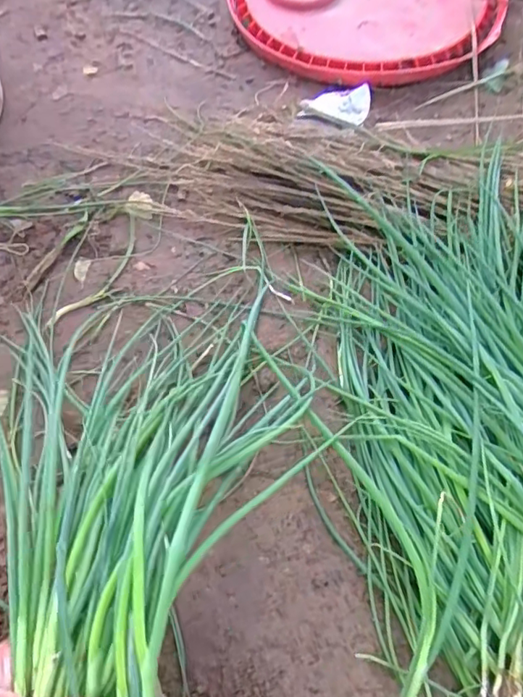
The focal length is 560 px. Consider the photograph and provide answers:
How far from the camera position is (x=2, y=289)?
474 mm

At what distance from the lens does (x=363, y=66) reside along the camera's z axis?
0.571m

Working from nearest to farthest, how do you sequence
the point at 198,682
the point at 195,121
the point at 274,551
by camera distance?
1. the point at 198,682
2. the point at 274,551
3. the point at 195,121

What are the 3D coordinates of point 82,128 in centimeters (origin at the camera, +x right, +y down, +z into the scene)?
(-18.2, -22.3, 56.8)

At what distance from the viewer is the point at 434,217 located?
1.523 feet

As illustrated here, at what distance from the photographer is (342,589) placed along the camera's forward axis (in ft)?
1.186

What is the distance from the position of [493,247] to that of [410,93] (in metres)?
0.230

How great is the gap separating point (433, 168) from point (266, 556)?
33.9 cm

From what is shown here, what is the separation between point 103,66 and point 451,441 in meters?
0.536

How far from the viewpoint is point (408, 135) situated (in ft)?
1.780

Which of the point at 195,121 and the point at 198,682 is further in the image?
the point at 195,121

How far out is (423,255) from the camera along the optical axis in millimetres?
447

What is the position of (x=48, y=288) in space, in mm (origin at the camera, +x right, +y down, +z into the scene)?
(-183, -52, 475)

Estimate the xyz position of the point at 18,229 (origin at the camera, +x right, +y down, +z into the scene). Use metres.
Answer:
(-0.219, -0.107, 0.498)

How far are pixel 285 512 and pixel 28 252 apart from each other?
317 millimetres

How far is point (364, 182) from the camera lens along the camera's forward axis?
0.482 m

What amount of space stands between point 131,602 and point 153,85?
532mm

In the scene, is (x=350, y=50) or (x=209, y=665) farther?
(x=350, y=50)

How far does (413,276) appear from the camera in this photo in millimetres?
443

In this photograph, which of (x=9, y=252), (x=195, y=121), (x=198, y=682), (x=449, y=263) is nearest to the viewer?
(x=198, y=682)

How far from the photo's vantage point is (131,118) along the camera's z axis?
0.569 m

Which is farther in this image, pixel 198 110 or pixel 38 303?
pixel 198 110

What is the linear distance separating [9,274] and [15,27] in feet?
1.086
